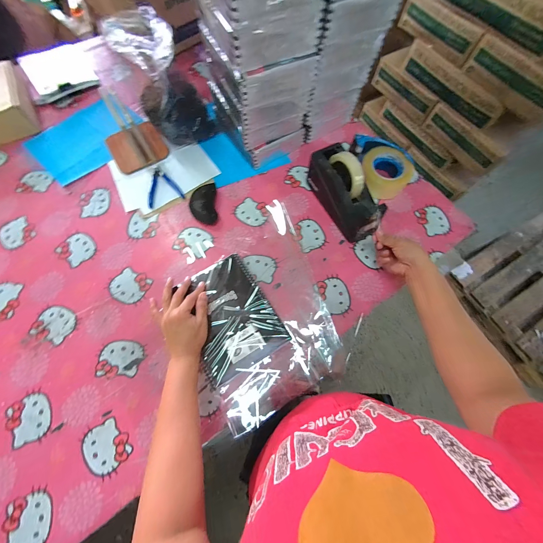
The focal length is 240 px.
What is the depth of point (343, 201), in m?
0.491
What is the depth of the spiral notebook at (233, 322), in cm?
44.4
